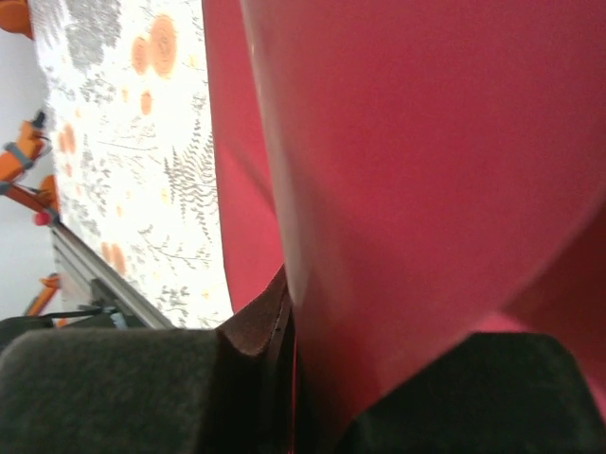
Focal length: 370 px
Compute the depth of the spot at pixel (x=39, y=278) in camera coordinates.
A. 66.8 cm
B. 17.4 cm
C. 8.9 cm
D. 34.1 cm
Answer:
A
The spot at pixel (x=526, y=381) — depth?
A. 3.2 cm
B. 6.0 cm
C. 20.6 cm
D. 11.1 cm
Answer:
A
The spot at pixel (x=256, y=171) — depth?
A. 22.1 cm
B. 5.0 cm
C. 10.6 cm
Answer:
A
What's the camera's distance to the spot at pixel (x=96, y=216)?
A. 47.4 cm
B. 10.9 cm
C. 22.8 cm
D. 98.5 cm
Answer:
A
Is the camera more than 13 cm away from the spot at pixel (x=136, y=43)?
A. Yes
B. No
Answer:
A
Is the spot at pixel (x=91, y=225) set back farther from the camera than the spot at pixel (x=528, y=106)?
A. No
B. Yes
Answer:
B
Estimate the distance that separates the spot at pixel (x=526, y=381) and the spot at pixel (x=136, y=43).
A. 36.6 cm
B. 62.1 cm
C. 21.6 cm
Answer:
A
